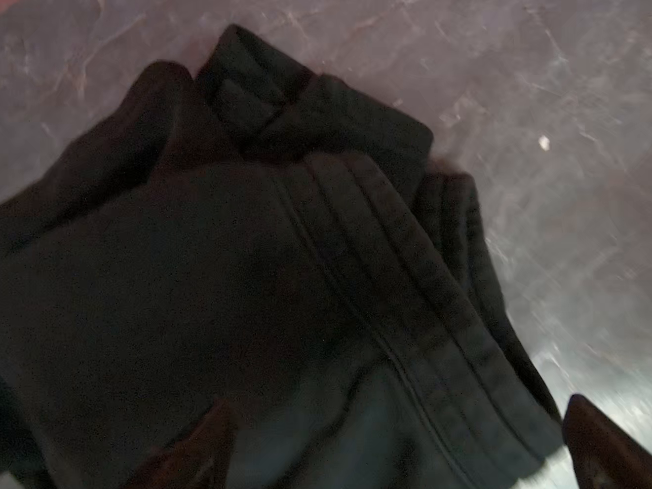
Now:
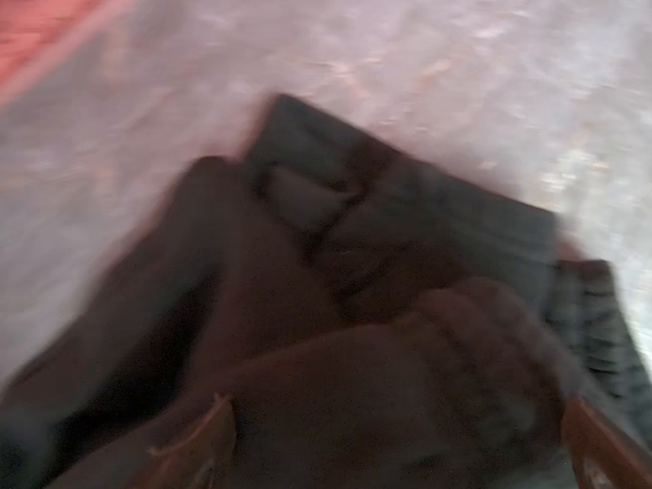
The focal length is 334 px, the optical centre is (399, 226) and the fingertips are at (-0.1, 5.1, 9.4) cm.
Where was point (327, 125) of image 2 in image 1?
[273, 56]
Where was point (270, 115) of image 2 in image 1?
[225, 40]
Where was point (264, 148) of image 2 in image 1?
[218, 66]
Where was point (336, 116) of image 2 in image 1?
[282, 51]
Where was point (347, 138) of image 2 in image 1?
[288, 68]
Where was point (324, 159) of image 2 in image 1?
[268, 84]
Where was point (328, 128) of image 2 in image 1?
[274, 58]
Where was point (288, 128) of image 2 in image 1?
[240, 52]
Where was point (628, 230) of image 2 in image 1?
[497, 162]
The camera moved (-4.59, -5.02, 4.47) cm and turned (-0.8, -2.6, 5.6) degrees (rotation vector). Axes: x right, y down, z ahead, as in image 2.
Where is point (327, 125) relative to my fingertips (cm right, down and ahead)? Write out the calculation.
In image 1: (273, 56)
Lens distortion: small, but non-square pixels can throw off triangulation
Depth ~ 18.8 cm
Right of the camera ~ -4.0 cm
Down from the camera ~ -5.3 cm
From the fingertips = (right, down, depth) - fingertips = (-4.0, -5.3, 18.8) - (-0.1, 5.1, 9.4) = (-3.9, -10.4, 9.4) cm
If I closed now, would that point be between the fingertips? no
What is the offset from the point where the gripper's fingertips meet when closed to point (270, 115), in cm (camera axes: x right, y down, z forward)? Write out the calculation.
In image 1: (225, 40)
Lens distortion: small, but non-square pixels can throw off triangulation
Depth ~ 19.1 cm
Right of the camera ~ -7.4 cm
Down from the camera ~ -5.9 cm
From the fingertips = (right, down, depth) - fingertips = (-7.4, -5.9, 19.1) - (-0.1, 5.1, 9.4) = (-7.3, -11.0, 9.7) cm
If I closed now, would that point be between the fingertips? no
